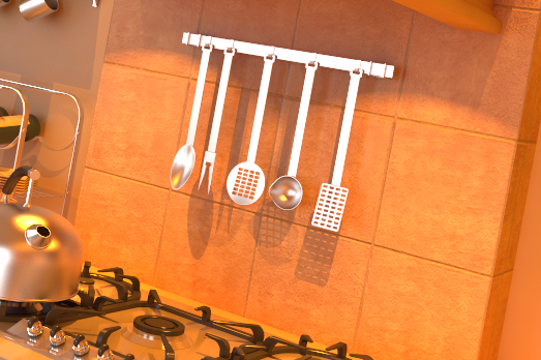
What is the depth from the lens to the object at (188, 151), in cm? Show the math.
Opposite edges: (211, 49), (174, 190)
Actual size across the view ≈ 31.5 cm
Size in pixels = √((211 - 174)² + (190 - 49)²) = 146 px
Focal length ≈ 920 px
Depth = focal length × actual size / size in pixels = 920 × 31.5 / 146 = 198.5 cm
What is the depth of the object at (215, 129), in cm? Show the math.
Opposite edges: (233, 47), (207, 192)
Actual size across the view ≈ 31.7 cm
Size in pixels = √((233 - 207)² + (192 - 47)²) = 147 px
Depth = focal length × actual size / size in pixels = 920 × 31.7 / 147 = 198.4 cm
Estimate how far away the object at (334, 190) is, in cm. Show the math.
Opposite edges: (362, 71), (321, 228)
Actual size across the view ≈ 32.1 cm
Size in pixels = √((362 - 321)² + (228 - 71)²) = 162 px
Depth = focal length × actual size / size in pixels = 920 × 32.1 / 162 = 182.3 cm
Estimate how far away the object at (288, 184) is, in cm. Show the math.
Opposite edges: (308, 62), (291, 209)
Actual size across the view ≈ 30.4 cm
Size in pixels = √((308 - 291)² + (209 - 62)²) = 148 px
Depth = focal length × actual size / size in pixels = 920 × 30.4 / 148 = 189.0 cm
